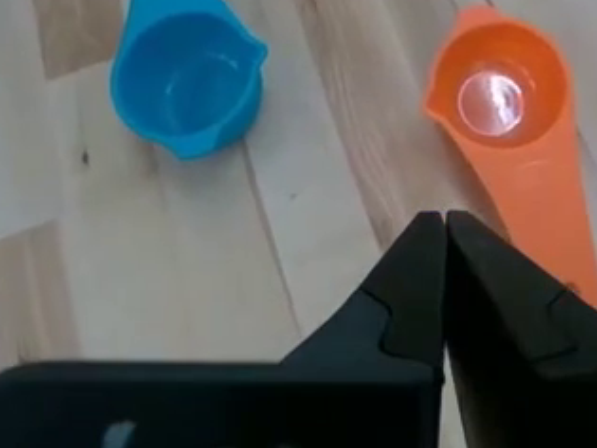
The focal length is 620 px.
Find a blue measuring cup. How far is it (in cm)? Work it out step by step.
Location: (190, 54)
Edges: (125, 25), (266, 53)
Apparent span = sqrt((266 - 125)**2 + (53 - 25)**2) = 144 px
Actual span ~ 6.8 cm
Depth = focal length * actual span / apparent span = 620 * 6.8 / 144 = 29.3 cm
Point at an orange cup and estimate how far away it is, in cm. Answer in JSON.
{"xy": [501, 105], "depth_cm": 28.5}
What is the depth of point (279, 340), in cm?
26.3
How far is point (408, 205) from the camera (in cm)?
28.1
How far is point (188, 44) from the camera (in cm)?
29.2
